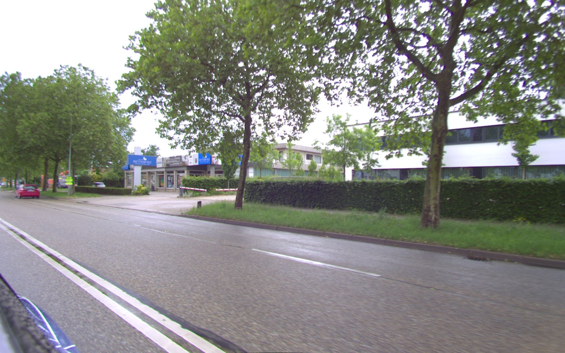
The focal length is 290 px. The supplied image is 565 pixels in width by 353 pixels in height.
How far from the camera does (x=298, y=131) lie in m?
16.1

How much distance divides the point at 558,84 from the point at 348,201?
9.16 m

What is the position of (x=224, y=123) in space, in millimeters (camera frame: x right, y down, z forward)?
(-3268, -3104, 18067)

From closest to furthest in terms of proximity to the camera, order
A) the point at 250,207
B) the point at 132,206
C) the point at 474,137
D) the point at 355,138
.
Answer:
the point at 250,207
the point at 355,138
the point at 132,206
the point at 474,137

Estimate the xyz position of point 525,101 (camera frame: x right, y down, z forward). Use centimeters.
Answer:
(993, -289, 1177)

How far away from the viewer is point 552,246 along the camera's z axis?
21.3 ft

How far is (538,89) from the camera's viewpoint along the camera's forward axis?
11.5m

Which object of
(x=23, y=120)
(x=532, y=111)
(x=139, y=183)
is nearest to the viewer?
(x=532, y=111)

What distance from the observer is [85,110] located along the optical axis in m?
33.9

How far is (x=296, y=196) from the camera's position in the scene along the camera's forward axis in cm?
1791

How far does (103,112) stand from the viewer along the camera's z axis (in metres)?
32.2

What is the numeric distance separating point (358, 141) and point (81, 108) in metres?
29.4

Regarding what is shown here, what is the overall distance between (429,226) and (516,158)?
2000 centimetres

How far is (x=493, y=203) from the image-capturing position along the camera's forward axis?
11714mm

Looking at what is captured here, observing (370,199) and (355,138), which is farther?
(355,138)

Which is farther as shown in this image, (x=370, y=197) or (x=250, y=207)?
(x=250, y=207)

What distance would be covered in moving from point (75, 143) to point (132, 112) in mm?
26928

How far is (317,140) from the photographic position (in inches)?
885

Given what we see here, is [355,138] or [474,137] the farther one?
[474,137]

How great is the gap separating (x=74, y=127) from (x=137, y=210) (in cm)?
2349

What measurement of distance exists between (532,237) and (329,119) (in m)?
14.2

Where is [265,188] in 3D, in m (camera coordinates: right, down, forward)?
(-0.86, 0.84, 19.62)

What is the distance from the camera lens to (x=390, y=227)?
30.2 ft
